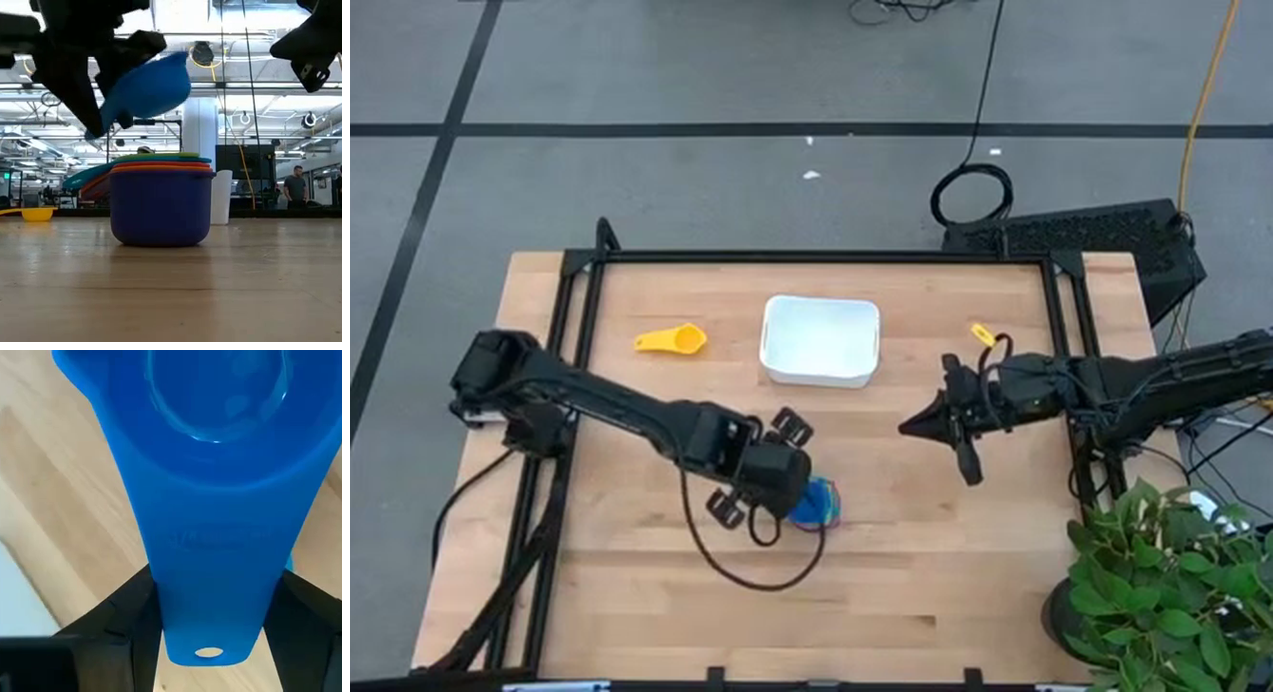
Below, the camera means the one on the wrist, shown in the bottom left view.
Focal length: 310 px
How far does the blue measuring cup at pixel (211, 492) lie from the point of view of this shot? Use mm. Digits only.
74
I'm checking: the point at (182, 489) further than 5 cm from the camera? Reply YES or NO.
YES
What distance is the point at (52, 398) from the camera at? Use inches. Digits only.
9.3
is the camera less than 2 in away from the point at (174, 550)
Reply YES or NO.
NO
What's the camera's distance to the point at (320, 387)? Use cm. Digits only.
6.7
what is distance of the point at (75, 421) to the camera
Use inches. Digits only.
9.2
